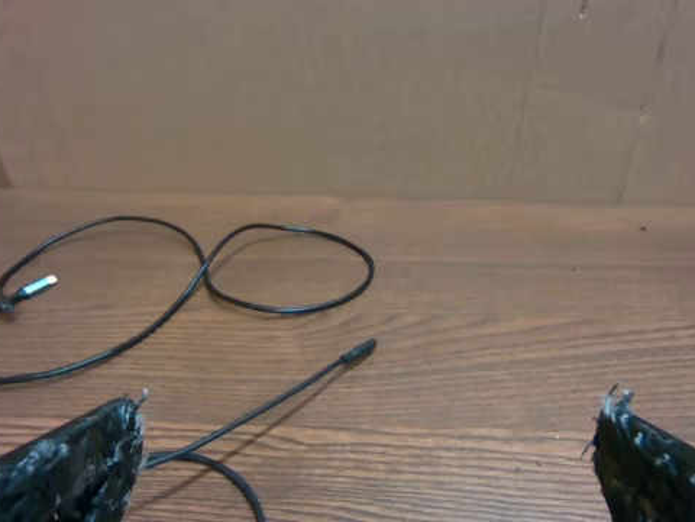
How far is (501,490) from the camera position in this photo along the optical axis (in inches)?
10.22

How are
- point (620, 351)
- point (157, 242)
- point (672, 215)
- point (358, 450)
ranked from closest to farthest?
point (358, 450) → point (620, 351) → point (157, 242) → point (672, 215)

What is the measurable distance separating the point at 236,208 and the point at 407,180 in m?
0.220

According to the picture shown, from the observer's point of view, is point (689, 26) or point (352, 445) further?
point (689, 26)

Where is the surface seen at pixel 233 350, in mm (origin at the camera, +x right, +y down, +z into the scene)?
(-87, 68, 367)

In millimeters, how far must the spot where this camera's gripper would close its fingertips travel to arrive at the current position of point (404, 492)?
193

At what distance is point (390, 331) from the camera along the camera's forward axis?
1.253 feet

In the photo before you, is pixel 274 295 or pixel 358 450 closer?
pixel 358 450

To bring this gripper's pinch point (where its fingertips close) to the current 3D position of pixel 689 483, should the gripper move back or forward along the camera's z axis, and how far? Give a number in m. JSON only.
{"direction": "back", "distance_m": 0.031}

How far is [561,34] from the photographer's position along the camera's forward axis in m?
0.514

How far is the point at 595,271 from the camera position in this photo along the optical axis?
1.496ft

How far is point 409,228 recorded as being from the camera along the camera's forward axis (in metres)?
0.539

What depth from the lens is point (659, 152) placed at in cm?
56.5

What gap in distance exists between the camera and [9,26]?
56.3 cm

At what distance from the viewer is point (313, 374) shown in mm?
342

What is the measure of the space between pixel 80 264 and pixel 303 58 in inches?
12.92

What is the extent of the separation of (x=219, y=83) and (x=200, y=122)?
2.18 inches

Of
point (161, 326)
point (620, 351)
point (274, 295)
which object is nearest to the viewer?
point (620, 351)

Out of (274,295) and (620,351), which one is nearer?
(620,351)

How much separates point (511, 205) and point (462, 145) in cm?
9.9

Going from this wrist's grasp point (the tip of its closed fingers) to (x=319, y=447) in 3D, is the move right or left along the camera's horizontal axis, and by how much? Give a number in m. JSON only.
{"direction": "left", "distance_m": 0.022}

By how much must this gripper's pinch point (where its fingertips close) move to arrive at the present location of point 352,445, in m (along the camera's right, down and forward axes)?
(-0.001, 0.080, 0.194)

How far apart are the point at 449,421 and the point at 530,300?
163mm

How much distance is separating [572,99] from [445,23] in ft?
0.581

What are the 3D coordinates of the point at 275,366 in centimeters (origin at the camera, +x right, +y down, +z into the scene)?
(-5.2, 7.8, 35.1)

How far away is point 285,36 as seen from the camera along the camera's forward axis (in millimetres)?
542

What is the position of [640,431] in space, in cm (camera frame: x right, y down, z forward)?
(5.1, 2.9, 7.7)
